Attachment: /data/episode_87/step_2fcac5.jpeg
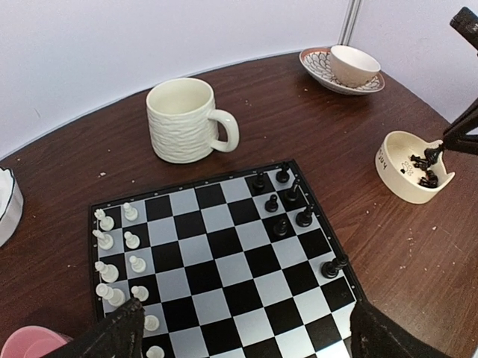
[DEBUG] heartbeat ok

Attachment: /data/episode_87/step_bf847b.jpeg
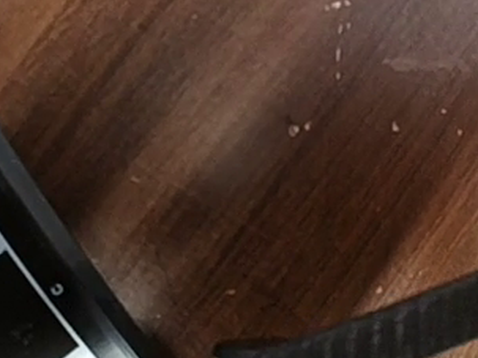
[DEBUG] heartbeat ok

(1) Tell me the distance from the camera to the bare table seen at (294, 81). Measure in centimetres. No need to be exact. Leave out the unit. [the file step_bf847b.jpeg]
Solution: 17
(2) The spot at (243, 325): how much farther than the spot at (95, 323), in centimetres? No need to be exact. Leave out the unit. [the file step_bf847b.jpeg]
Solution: 4
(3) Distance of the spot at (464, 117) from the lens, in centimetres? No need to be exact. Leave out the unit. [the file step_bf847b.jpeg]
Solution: 21
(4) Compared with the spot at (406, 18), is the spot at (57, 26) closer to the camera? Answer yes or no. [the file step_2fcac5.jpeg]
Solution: Yes.
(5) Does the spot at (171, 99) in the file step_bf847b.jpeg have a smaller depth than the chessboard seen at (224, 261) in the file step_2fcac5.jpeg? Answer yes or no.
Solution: Yes.
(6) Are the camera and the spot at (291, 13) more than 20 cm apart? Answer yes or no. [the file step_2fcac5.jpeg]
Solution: Yes.
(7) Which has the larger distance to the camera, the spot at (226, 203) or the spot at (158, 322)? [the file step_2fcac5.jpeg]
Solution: spot at (226, 203)
